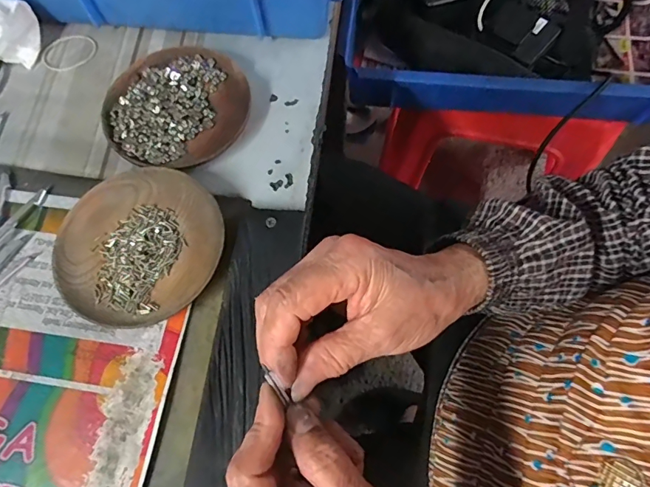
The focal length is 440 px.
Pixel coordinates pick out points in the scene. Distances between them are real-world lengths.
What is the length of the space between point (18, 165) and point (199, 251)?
179mm

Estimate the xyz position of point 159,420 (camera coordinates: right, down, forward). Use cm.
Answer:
(-10.4, 11.1, 27.3)

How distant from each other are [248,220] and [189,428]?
142 mm

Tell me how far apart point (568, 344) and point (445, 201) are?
83.3cm

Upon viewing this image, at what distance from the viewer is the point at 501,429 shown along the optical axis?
0.984 feet

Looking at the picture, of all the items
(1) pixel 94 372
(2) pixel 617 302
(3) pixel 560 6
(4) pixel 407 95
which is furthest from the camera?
(3) pixel 560 6

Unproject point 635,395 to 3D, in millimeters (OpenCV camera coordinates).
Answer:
(153, 75, 215)

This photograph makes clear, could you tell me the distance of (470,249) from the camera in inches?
10.53

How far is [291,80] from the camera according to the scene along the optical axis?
1.218 ft

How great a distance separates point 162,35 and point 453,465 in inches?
17.46

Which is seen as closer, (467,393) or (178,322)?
(178,322)

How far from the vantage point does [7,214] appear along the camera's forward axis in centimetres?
33.1

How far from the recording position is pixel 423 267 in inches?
9.25

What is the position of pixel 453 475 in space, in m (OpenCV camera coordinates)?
(0.100, 0.181, 0.339)

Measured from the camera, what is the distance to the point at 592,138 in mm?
565

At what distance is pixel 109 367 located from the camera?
288 mm

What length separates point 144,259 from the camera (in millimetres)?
302

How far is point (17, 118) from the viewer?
0.366 meters

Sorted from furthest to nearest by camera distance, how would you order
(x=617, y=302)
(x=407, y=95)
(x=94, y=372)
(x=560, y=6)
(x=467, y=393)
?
1. (x=560, y=6)
2. (x=407, y=95)
3. (x=467, y=393)
4. (x=94, y=372)
5. (x=617, y=302)

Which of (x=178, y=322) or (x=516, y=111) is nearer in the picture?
(x=178, y=322)

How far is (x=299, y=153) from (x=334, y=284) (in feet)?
0.553

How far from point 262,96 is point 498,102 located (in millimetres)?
305

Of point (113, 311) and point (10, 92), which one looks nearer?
point (113, 311)
